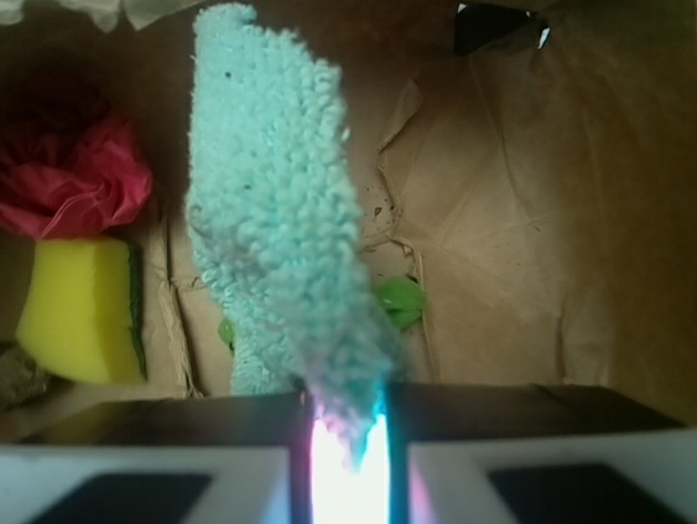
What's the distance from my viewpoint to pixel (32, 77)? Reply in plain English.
0.132 meters or so.

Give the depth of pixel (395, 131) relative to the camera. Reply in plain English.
0.174 meters from the camera.

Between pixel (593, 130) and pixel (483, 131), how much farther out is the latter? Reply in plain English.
0.024 meters behind.

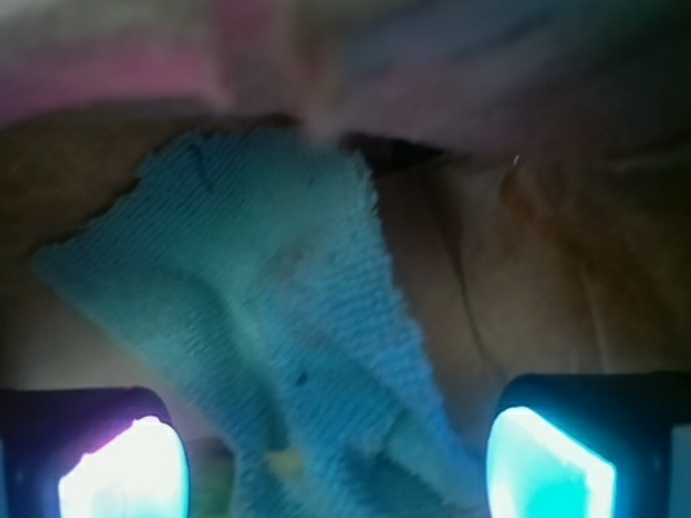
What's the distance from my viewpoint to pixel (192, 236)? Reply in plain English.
0.115 meters or so.

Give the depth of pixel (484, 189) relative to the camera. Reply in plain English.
0.122 meters from the camera.

